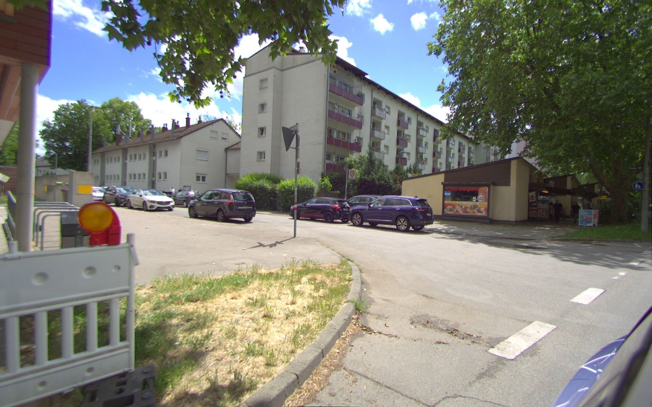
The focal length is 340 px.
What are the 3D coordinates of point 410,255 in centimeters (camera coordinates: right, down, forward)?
(237, 144, 898)

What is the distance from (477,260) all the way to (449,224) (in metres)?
11.6

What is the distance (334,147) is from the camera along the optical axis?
3848 centimetres

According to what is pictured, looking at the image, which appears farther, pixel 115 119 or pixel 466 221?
pixel 115 119

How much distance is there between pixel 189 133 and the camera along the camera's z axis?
4108cm

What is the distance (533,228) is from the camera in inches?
729

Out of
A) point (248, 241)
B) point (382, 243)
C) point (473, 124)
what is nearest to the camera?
point (248, 241)

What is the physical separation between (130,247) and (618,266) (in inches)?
467

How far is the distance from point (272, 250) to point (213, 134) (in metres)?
38.4

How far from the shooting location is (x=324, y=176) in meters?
34.5

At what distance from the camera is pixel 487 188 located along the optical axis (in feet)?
73.4

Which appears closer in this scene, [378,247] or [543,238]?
[378,247]

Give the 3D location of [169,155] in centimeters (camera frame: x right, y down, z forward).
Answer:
(-1877, -530, 4175)

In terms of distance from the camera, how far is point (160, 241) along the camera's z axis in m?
8.94

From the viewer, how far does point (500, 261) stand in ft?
27.9

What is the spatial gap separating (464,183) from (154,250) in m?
20.8

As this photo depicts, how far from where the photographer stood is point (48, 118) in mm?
59505

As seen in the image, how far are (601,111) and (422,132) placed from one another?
3867 centimetres

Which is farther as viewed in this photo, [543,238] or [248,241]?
[543,238]

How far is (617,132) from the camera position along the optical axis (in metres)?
22.1

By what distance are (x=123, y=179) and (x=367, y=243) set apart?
171 feet

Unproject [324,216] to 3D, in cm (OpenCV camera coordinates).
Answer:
(19, 94, 1964)

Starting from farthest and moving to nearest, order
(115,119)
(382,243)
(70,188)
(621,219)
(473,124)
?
(115,119) → (473,124) → (621,219) → (70,188) → (382,243)
